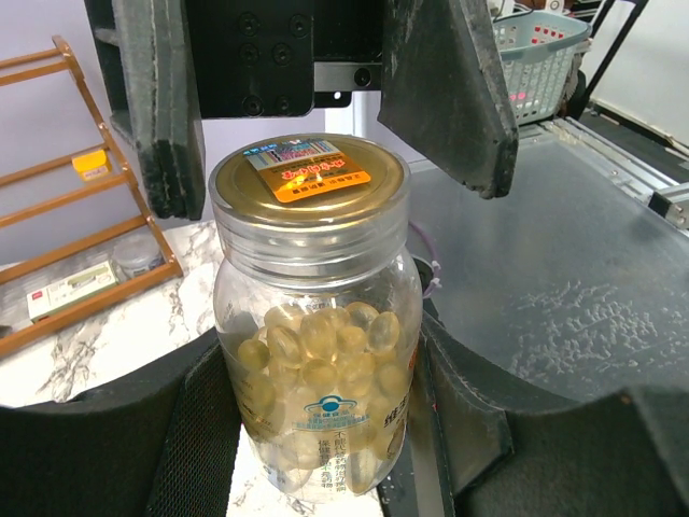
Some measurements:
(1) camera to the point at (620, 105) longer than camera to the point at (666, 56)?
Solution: yes
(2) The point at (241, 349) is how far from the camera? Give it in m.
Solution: ~0.090 meters
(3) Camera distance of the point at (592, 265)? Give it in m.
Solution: ~0.557 meters
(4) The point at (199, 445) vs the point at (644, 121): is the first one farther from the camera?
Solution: no
